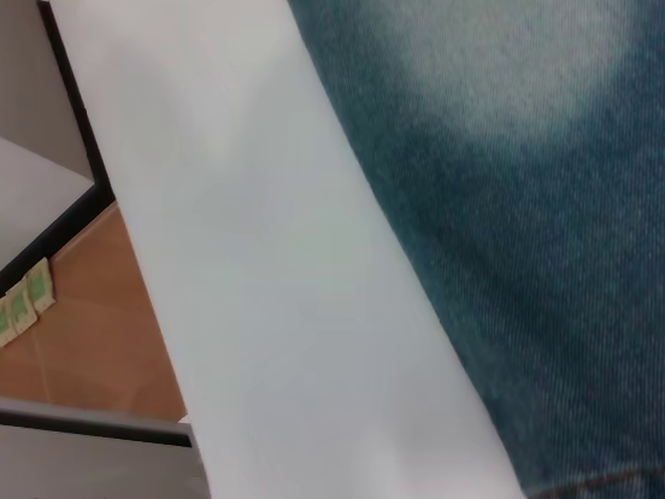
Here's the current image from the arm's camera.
Of the point at (x=539, y=134) and the orange-brown floor near (x=77, y=315), the one in front from the camera's view is the point at (x=539, y=134).
The point at (x=292, y=248) is at a depth of 276 millimetres.
In this image, the depth of the point at (x=190, y=10) is roughly 349 millimetres.
